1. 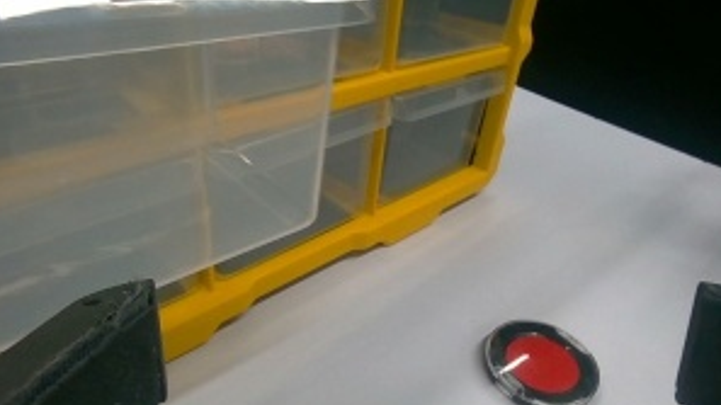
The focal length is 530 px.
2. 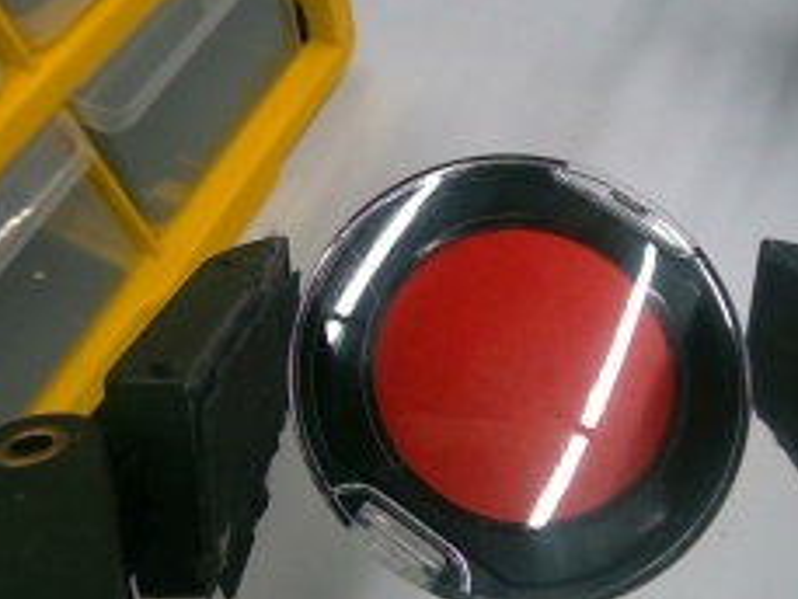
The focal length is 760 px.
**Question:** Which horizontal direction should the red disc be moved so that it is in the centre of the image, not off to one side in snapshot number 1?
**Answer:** left

